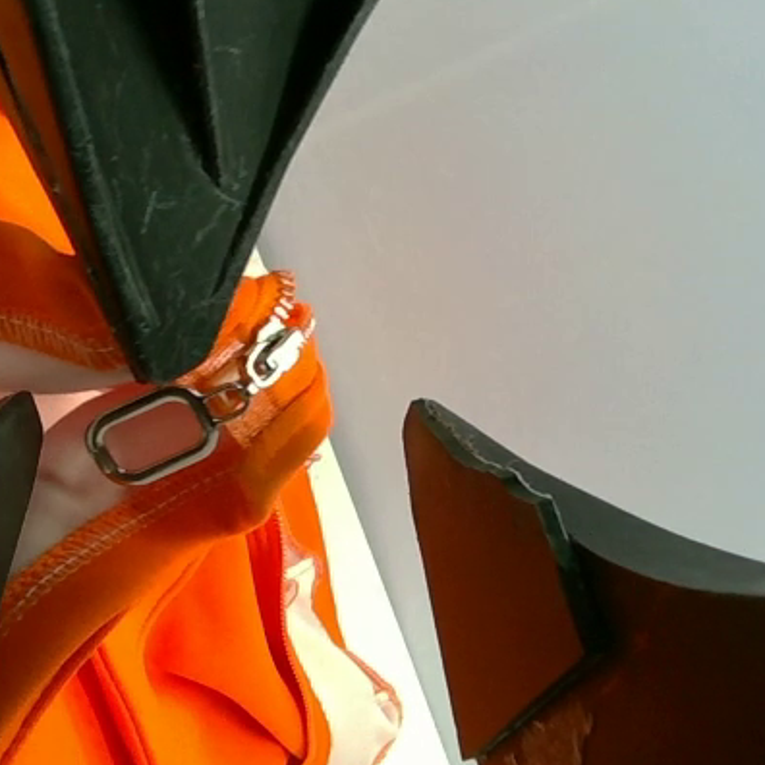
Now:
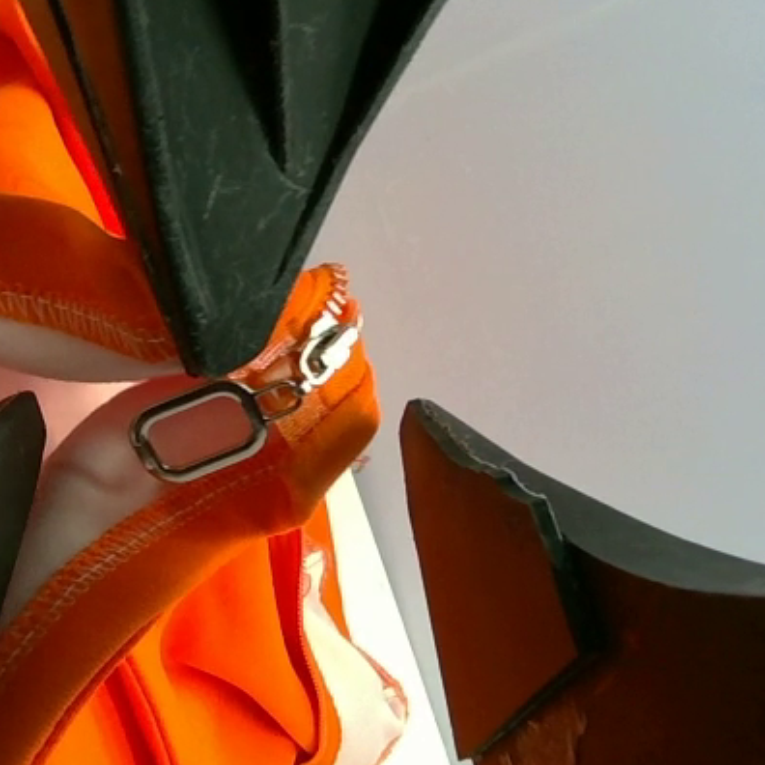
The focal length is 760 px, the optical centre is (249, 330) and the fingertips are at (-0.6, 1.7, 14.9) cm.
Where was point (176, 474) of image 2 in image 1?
[134, 477]
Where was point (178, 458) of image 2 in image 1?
[135, 462]
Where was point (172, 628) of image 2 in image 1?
[155, 636]
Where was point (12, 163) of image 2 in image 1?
out of view
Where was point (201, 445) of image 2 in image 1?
[157, 449]
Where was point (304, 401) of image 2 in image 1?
[252, 403]
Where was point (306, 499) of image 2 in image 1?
[261, 499]
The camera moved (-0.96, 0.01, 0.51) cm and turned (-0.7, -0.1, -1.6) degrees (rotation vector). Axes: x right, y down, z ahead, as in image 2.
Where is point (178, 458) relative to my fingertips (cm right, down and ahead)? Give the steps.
Match in image 1: (135, 462)
Lens distortion: small
With the camera's turn undone = (135, 462) rotated by (0.7, 0.1, 1.6) degrees = (133, 449)
Parallax in x = 133 − 178 = -45 px
Pixels from centre = 133 − 249 = -116 px
Depth = (focal length × move right − pixels from centre × move ahead) / parallax = (760 × (-0.96) − (-116) × 0.51) / (-45) = (-729.6 − (-59.16)) / (-45) = -670.44 / (-45) = 14.9 cm
Right of the camera = (x − centre x) × depth / focal length = (178 − 249) × 14.9 / 760 = -1.4 cm
Down from the camera = (y − centre y) × depth / focal length = (458 − 330) × 14.9 / 760 = 2.5 cm
From the fingertips = (right, down, depth) − fingertips = (-1.4, 2.5, 14.9) − (-0.6, 1.7, 14.9) = (-0.8, 0.8, 0.0) cm
If I closed now, would that point be between the fingertips? yes
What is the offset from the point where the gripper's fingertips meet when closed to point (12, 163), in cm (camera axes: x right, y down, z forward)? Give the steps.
Match in image 1: out of view, so can't triangulate
Depth by eye ≈ 21.7 cm
Right of the camera = (x − centre x) × depth / focal length = (12 − 249) × 21.7 / 760 = -6.8 cm
Down from the camera = (y − centre y) × depth / focal length = (163 − 330) × 21.7 / 760 = -4.8 cm
From the fingertips = (right, down, depth) − fingertips = (-6.8, -4.8, 21.7) − (-0.6, 1.7, 14.9) = (-6.2, -6.5, 6.8) cm
If I closed now, would that point be between the fingertips? no
